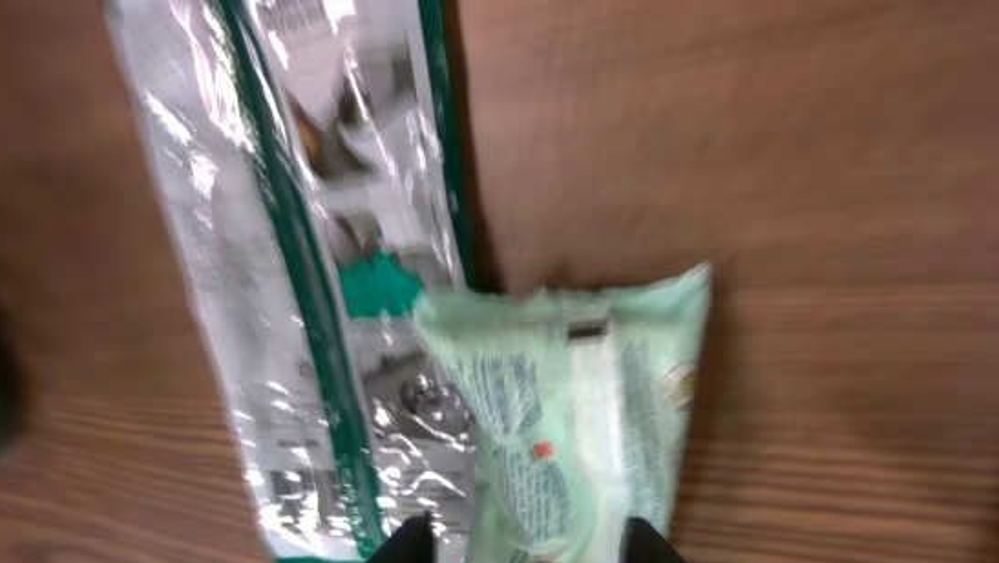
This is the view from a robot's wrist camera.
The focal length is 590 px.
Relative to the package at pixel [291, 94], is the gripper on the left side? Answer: nope
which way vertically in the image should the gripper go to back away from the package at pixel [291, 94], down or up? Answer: down
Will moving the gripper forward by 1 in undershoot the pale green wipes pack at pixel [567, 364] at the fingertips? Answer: yep
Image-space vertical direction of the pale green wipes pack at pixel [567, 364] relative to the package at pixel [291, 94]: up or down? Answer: down
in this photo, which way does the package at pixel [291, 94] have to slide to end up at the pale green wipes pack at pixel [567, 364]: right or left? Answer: right
